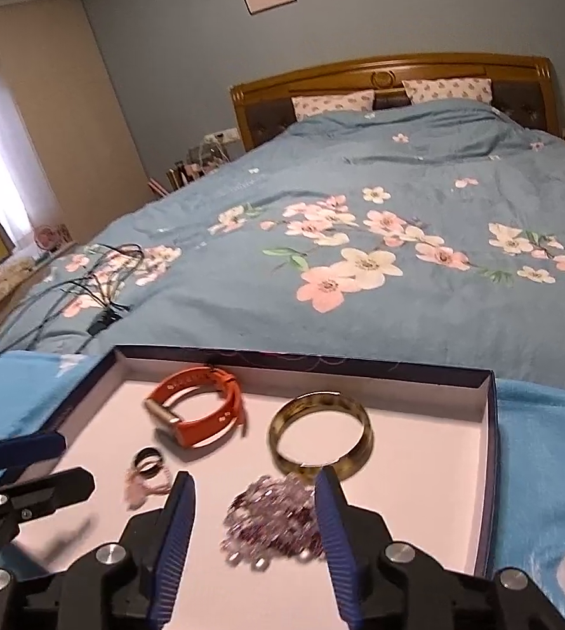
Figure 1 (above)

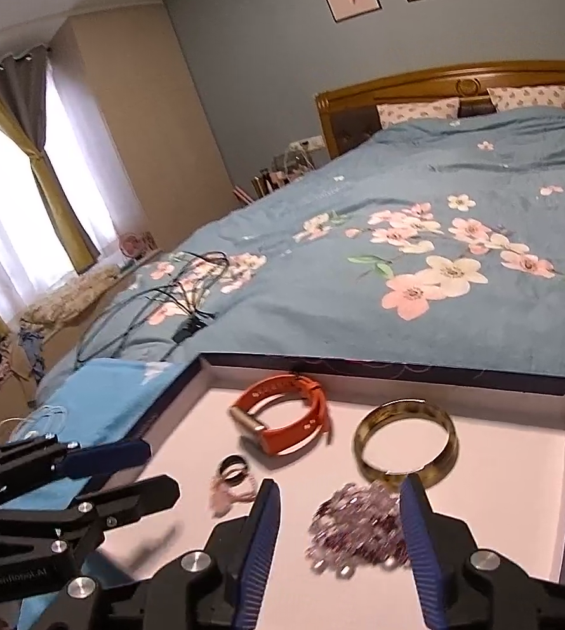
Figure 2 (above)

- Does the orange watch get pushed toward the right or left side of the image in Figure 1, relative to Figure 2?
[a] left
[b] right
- [a]
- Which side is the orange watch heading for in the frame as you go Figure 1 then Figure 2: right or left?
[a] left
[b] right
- [b]
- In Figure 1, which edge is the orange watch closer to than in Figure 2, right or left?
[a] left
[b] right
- [a]
